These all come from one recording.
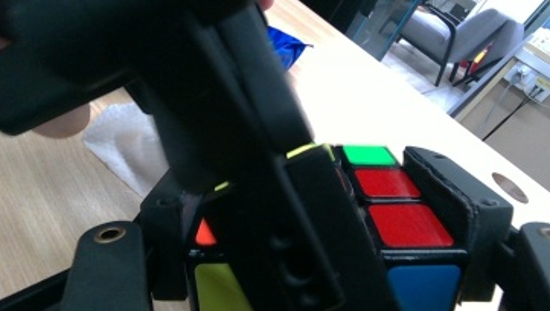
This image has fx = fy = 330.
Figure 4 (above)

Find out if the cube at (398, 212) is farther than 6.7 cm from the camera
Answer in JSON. {"answer": true}
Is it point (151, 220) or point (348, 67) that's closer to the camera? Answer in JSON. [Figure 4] {"answer": "point (151, 220)"}
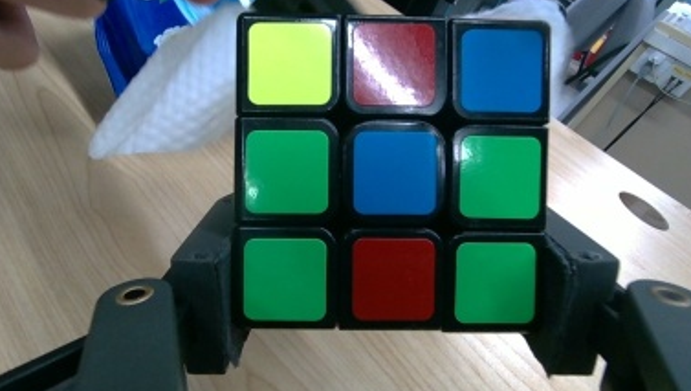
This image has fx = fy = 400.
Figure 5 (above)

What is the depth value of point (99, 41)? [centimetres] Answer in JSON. {"answer_cm": 20.4}
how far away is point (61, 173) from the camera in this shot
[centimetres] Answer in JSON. {"answer_cm": 17.7}
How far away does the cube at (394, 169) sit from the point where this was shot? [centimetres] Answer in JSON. {"answer_cm": 7.6}
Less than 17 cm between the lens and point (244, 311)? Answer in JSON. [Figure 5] {"answer": true}
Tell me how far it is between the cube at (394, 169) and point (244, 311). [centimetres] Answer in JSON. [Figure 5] {"answer_cm": 4.0}
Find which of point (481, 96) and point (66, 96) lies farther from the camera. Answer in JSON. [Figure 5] {"answer": "point (66, 96)"}
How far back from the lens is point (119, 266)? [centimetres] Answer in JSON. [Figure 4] {"answer_cm": 7.2}
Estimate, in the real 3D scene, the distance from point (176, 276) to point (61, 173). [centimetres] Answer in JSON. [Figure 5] {"answer_cm": 14.9}
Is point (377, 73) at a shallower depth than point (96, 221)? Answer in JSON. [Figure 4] {"answer": false}
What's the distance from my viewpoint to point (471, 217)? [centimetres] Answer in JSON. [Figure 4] {"answer_cm": 8.3}
